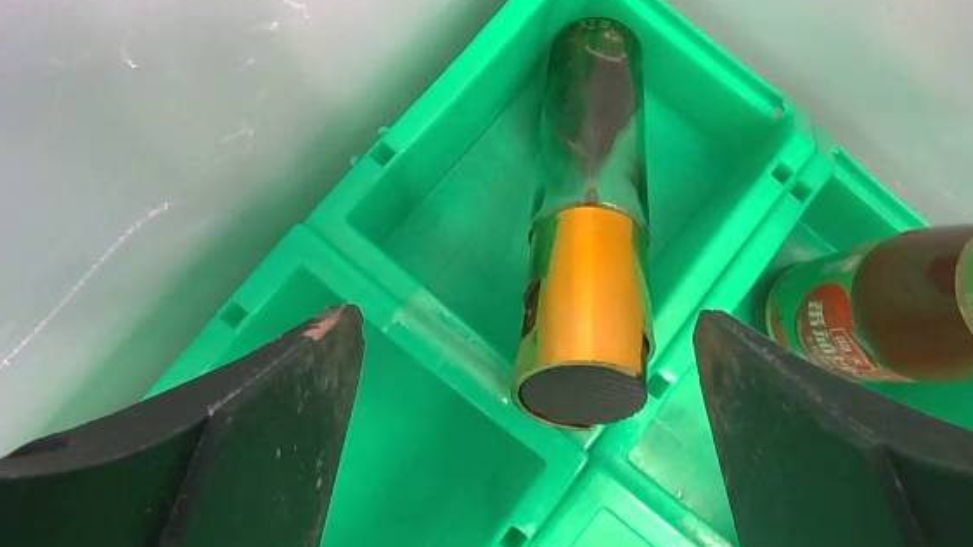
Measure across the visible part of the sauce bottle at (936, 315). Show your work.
Real span ≈ 4.8 cm
Endpoints: (930, 227), (941, 379)
Apparent span = √((941 − 930)² + (379 − 227)²) = 152 px
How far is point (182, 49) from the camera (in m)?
0.15
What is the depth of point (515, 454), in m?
0.22
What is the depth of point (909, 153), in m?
0.30
